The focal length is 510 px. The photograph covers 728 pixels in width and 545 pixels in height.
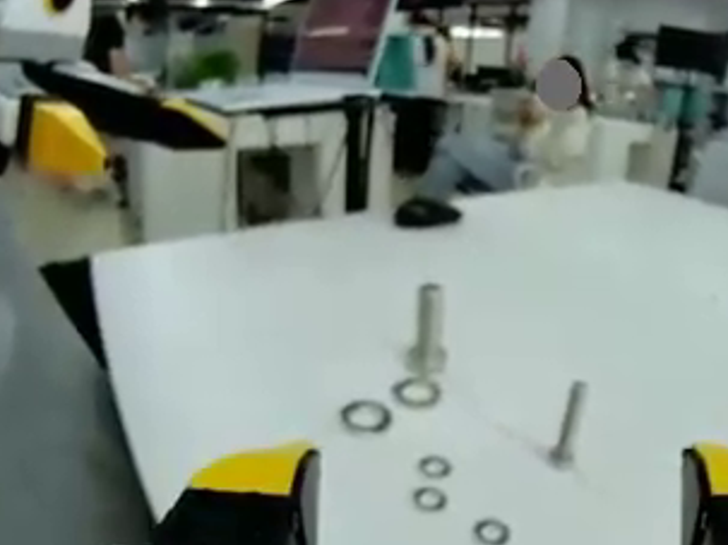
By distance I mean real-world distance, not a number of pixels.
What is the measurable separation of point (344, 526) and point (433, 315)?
174mm

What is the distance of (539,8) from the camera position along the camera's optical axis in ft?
15.87

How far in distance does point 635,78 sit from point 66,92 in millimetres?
4374

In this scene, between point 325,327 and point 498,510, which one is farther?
point 325,327

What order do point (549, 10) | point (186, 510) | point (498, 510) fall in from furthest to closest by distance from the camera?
1. point (549, 10)
2. point (498, 510)
3. point (186, 510)

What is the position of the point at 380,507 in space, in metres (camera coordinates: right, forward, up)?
(0.004, 0.255, -0.127)

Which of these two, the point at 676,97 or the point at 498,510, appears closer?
the point at 498,510

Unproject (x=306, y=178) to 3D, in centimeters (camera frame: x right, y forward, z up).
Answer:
(-30.6, 259.3, 47.4)

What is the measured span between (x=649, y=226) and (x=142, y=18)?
16.142 ft

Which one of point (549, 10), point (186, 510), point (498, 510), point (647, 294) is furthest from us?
point (549, 10)

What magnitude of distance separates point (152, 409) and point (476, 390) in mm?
232

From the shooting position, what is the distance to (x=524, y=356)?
1.310ft

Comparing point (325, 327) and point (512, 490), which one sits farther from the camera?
point (325, 327)

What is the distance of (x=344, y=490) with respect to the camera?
267 mm

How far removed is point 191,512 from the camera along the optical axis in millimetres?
119

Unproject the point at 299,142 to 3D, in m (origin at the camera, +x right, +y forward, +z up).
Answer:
(-0.332, 2.431, 0.622)

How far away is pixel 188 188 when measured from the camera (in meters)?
2.27

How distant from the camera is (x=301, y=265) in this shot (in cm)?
57.7

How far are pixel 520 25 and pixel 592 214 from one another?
5.11 m

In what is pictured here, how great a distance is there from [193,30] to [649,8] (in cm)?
472.8

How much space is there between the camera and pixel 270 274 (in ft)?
1.80

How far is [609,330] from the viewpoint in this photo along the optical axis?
1.436ft

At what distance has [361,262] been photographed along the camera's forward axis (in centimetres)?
58.7
